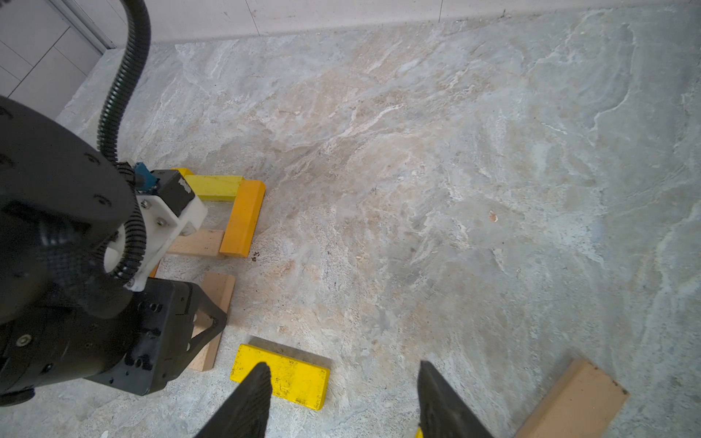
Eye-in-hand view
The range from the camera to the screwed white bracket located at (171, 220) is 193 millimetres.
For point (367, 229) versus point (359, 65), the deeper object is point (359, 65).
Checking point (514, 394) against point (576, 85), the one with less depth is point (514, 394).
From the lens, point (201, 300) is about 216 millimetres away.
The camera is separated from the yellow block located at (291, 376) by 225 millimetres.
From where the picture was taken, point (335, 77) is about 381 millimetres away.
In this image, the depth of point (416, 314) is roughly 235 millimetres.
